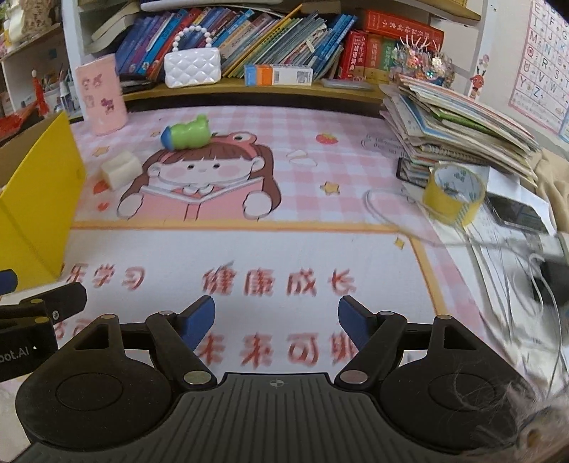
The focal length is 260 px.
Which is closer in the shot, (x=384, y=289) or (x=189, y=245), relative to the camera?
(x=384, y=289)

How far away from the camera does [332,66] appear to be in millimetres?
521

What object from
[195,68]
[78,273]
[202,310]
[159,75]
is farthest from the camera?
[159,75]

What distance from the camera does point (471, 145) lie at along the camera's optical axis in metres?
0.306

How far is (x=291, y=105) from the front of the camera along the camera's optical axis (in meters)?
0.536

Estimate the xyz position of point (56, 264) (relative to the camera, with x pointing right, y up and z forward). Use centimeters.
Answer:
(-23.5, -3.0, 21.3)

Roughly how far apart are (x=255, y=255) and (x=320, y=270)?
0.205 ft

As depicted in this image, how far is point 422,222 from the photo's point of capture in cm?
29.2

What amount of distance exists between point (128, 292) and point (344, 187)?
276 mm

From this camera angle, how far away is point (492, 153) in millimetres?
298

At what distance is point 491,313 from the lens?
0.203 meters

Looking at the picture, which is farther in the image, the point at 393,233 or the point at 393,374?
the point at 393,233

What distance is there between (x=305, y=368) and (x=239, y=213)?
175 millimetres

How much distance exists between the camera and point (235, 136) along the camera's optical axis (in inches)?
16.16

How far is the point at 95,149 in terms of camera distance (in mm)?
393

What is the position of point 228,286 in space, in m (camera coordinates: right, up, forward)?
(-0.040, -0.044, 0.227)

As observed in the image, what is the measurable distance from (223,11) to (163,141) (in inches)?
14.00

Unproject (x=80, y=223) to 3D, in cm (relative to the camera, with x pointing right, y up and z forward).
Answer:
(-24.4, 1.6, 26.9)

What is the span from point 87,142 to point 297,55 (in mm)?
488

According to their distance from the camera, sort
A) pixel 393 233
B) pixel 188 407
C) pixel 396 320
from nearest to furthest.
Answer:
pixel 188 407
pixel 396 320
pixel 393 233

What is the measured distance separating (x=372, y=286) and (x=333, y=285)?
0.039 metres

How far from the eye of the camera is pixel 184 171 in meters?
0.339

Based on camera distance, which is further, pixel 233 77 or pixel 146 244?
pixel 233 77
